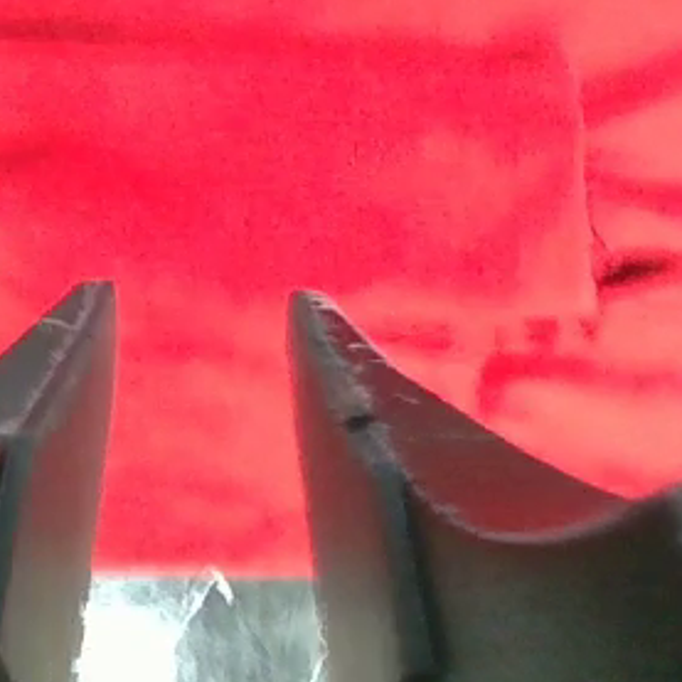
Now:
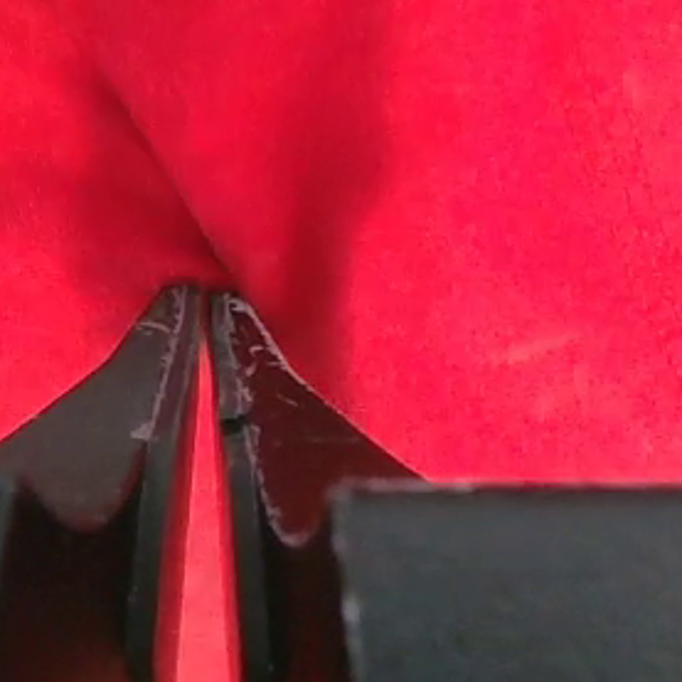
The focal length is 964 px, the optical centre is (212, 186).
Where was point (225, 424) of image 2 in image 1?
on the gripper
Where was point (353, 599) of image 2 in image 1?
on the gripper
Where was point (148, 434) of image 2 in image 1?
on the gripper
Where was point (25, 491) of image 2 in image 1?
on the gripper
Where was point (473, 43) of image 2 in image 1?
out of view
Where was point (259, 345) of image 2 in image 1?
on the gripper
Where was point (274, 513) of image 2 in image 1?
on the gripper
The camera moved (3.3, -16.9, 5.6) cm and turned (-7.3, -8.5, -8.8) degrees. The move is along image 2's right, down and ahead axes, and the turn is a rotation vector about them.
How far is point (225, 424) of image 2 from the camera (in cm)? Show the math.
In image 1: it moves with the camera, so can't triangulate
Estimated depth ≈ 9.3 cm
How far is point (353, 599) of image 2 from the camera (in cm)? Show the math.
In image 1: it moves with the camera, so can't triangulate
Estimated depth ≈ 3.2 cm
